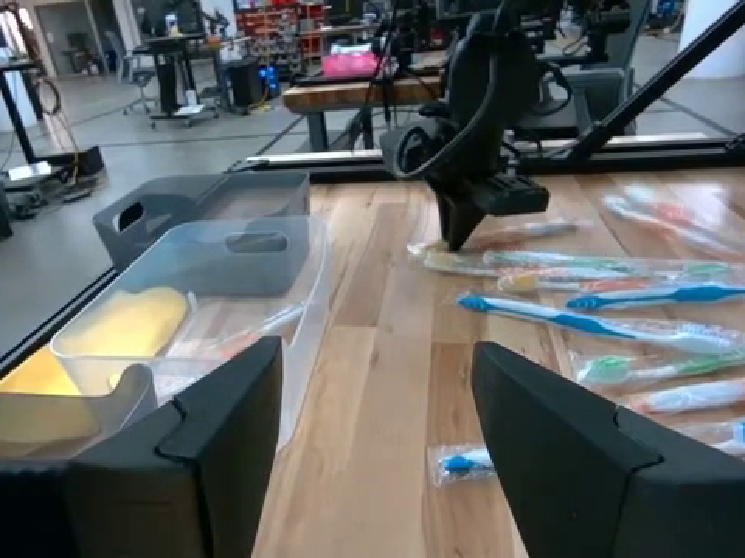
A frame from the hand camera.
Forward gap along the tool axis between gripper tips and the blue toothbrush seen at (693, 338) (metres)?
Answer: 0.202 metres
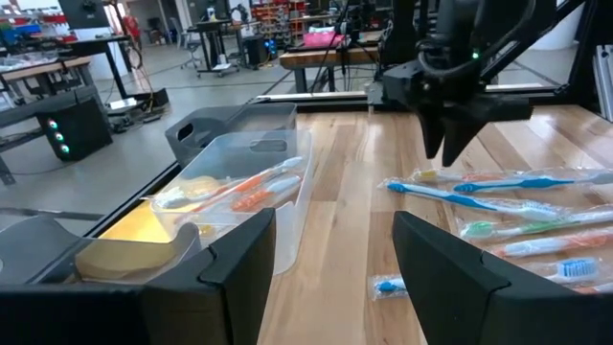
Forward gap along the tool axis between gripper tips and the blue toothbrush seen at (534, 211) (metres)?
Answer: 0.199 metres
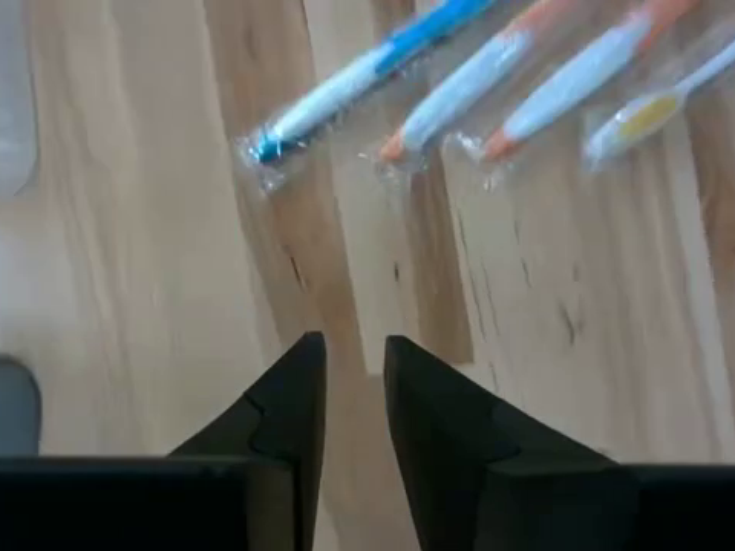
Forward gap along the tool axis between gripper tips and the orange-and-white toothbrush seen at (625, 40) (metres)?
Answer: 0.103 metres
